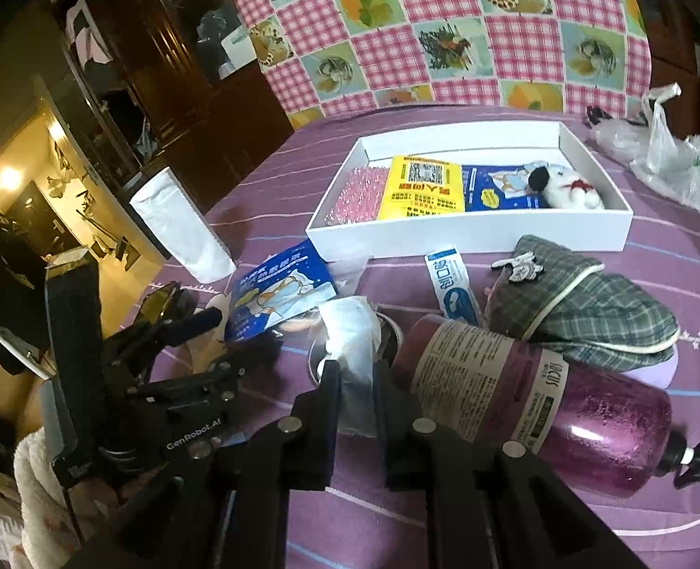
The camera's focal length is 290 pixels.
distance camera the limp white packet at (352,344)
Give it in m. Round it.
Approximately 0.13 m
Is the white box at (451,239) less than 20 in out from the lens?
Yes
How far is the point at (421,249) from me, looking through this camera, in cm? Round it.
Approximately 23 cm
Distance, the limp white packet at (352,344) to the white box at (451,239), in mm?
Approximately 126 mm
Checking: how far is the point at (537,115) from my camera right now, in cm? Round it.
Approximately 35 cm
